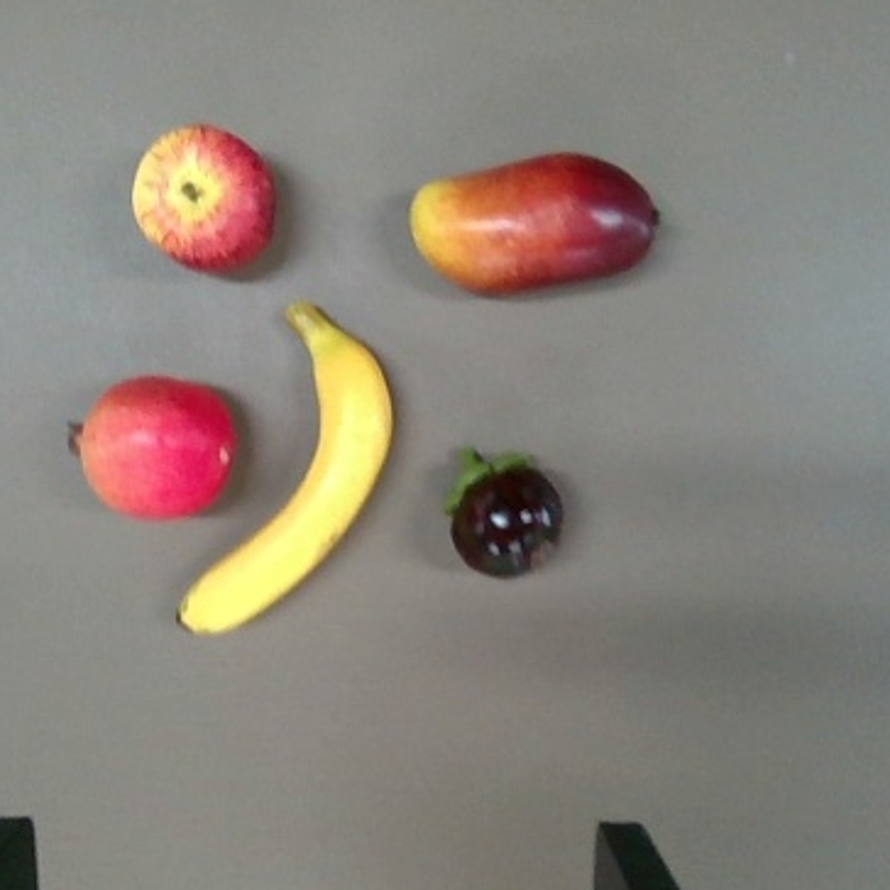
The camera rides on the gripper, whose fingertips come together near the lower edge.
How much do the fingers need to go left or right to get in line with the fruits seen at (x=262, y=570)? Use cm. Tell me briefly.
It comes to 5.1 centimeters to the left.
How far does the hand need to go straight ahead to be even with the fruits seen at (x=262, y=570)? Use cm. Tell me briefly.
The fruits seen at (x=262, y=570): 34.9 centimeters.
